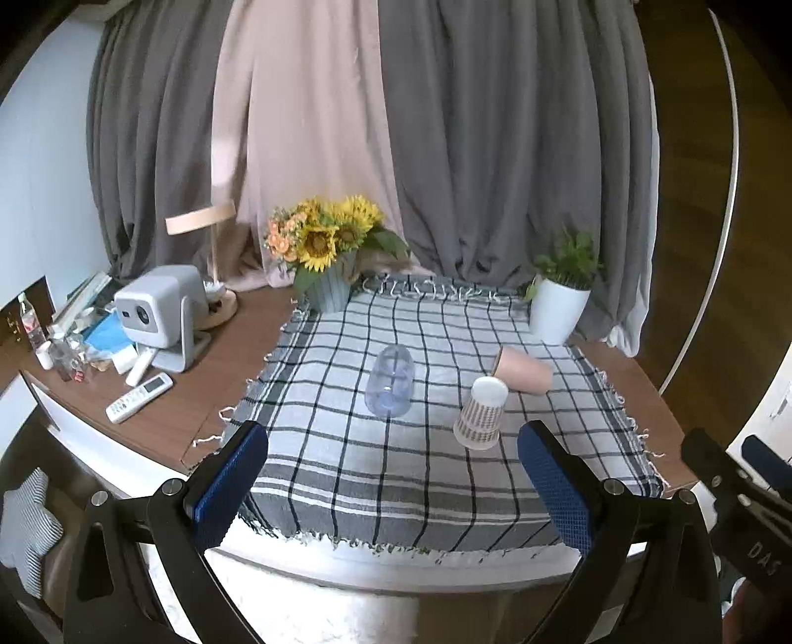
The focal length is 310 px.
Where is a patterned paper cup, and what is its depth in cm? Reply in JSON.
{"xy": [476, 425], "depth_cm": 40.0}
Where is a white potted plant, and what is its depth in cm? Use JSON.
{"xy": [559, 292], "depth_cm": 58.8}
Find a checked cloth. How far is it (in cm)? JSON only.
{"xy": [342, 472], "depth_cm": 37.4}
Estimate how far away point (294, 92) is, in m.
0.531
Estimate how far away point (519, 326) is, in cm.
72.6
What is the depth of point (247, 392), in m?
0.484
